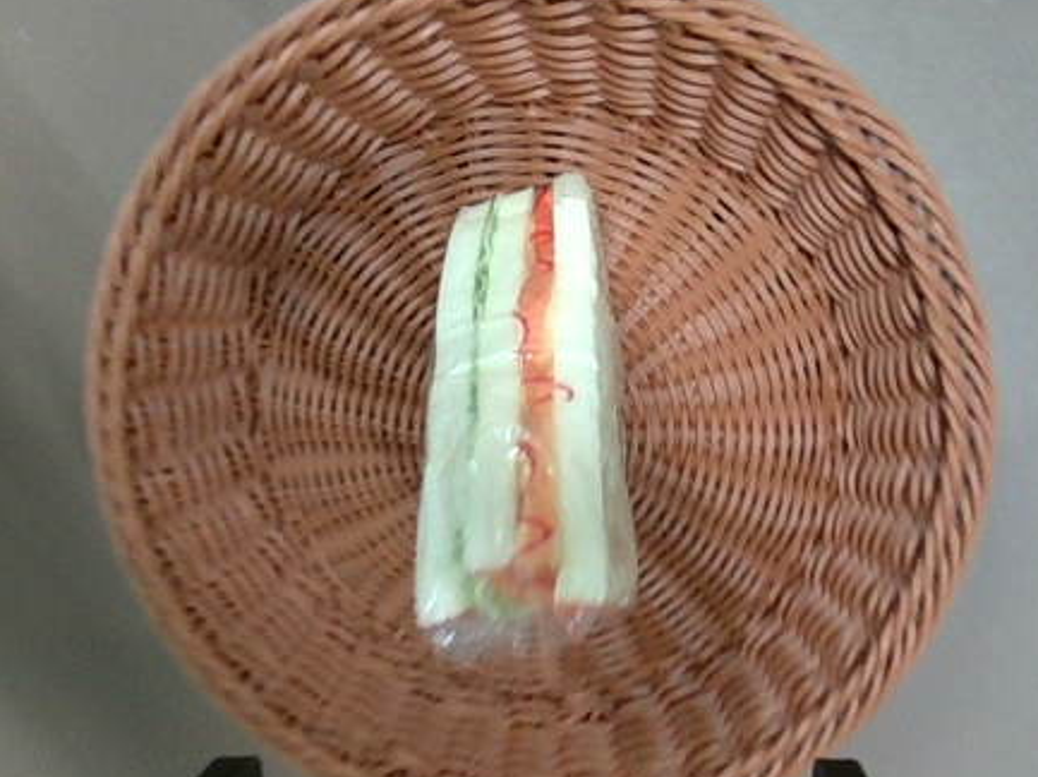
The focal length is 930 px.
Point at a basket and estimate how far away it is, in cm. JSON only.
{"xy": [801, 368], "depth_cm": 32.7}
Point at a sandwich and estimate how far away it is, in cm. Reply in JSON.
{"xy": [526, 428], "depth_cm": 25.4}
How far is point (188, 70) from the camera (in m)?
0.328
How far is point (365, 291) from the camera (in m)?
0.333
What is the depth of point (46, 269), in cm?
34.8
